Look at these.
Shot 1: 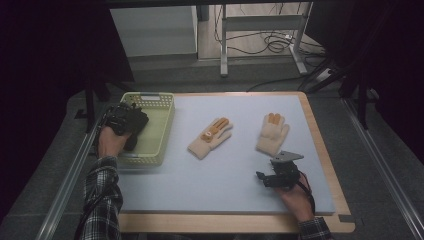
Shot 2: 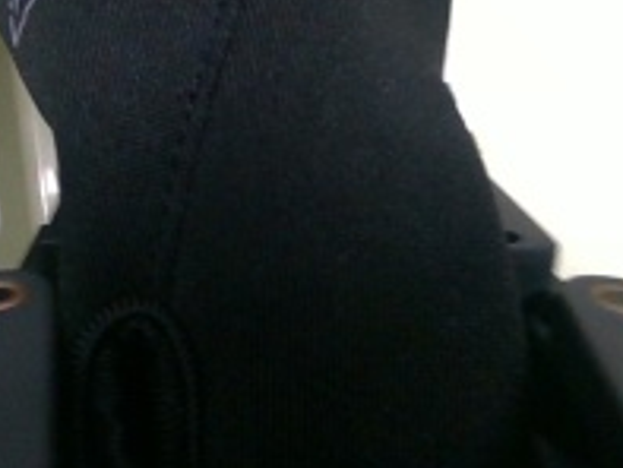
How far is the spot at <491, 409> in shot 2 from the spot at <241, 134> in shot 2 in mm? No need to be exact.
38 millimetres
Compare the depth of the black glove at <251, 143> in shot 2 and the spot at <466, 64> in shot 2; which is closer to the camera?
the black glove at <251, 143> in shot 2
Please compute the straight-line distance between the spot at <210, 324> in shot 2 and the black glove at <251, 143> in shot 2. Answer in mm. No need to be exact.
19 millimetres
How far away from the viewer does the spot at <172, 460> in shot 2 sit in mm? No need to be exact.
66 millimetres
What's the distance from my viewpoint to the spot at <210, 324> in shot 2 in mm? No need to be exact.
68 millimetres
